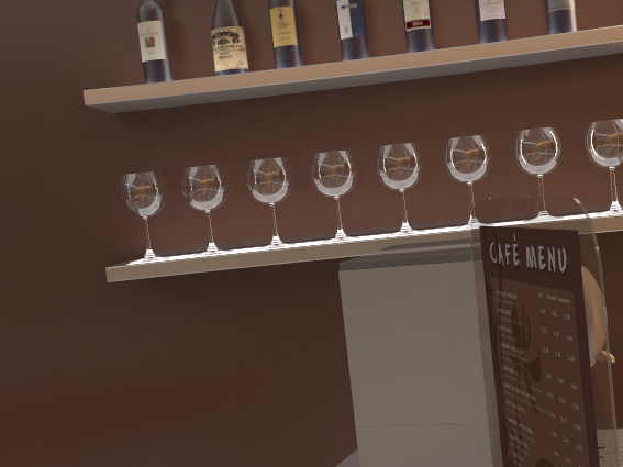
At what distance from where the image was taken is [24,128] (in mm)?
2586

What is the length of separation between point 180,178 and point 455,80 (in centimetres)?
74

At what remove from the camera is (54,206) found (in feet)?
8.52

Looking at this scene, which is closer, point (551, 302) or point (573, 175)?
point (551, 302)

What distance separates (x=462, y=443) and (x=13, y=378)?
5.54ft

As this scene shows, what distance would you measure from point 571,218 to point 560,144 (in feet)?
5.55

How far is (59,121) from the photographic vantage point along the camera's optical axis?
2586mm

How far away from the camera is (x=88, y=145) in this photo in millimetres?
2589

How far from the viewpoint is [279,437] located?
2602 mm

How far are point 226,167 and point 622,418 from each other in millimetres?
1210

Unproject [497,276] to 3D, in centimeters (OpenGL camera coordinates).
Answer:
(16, -4, -83)

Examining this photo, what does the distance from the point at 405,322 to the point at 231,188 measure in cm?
138

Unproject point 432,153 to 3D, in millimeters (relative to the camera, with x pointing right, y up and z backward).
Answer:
(312, 207, -2507)

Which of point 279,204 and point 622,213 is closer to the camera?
point 622,213

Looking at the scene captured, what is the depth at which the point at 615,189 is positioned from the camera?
7.52 feet

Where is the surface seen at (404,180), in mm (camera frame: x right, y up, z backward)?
(227, 128, -2355)

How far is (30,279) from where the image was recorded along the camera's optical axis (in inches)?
102

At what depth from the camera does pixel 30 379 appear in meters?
2.61

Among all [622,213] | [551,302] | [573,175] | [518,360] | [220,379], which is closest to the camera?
[551,302]

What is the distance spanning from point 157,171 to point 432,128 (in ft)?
2.32

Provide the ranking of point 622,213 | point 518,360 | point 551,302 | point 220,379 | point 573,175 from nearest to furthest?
1. point 551,302
2. point 518,360
3. point 622,213
4. point 573,175
5. point 220,379

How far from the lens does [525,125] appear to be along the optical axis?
8.06ft

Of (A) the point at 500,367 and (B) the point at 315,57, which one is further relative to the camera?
(B) the point at 315,57
